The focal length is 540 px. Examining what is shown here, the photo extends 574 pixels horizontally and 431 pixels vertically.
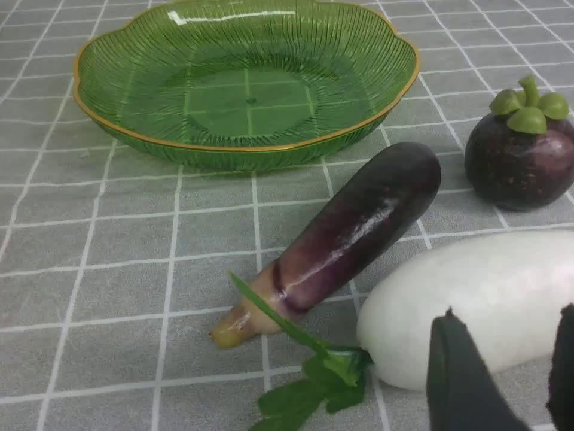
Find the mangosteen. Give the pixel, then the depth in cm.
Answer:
[523,153], 29.6 cm

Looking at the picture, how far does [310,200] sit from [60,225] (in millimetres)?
152

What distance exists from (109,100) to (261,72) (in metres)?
0.13

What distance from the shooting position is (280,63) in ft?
1.56

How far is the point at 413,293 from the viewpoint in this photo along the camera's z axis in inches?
8.51

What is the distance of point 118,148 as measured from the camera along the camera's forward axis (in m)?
0.39

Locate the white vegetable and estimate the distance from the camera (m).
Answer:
(502, 287), 0.213 m

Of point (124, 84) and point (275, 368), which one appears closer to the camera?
point (275, 368)

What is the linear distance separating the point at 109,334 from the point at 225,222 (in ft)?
0.31

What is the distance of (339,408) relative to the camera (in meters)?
0.23

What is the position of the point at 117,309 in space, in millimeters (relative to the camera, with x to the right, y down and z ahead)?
(-87, 49, 281)

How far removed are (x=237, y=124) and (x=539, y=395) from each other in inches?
10.64

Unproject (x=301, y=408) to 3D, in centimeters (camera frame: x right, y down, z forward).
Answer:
(0.6, 7.8, 21.9)

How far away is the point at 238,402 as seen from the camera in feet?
0.79

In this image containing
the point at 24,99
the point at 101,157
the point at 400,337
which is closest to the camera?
the point at 400,337

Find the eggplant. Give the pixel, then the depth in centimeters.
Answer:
(353, 233), 27.2 centimeters

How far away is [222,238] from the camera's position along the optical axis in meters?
0.32

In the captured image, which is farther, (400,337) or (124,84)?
(124,84)

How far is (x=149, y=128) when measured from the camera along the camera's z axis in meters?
0.40

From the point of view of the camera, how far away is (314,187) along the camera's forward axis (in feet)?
1.14
